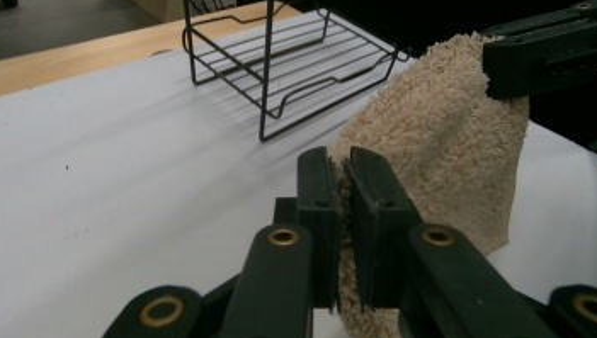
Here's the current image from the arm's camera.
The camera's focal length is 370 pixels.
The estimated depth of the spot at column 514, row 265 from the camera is 275 mm.
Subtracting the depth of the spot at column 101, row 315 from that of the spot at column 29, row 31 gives 1268 mm.
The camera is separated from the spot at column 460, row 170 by 159 mm.
